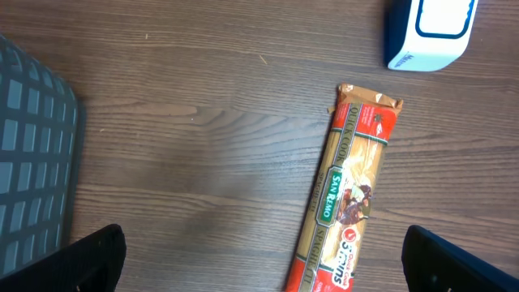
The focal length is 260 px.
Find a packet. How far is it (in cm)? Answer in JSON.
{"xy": [368, 110], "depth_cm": 35.9}
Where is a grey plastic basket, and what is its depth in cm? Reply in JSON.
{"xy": [42, 113], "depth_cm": 27.4}
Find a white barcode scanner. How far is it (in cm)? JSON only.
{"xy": [427, 23], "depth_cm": 34.5}
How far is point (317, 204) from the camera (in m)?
0.359
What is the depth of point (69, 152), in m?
0.339
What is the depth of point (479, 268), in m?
0.064
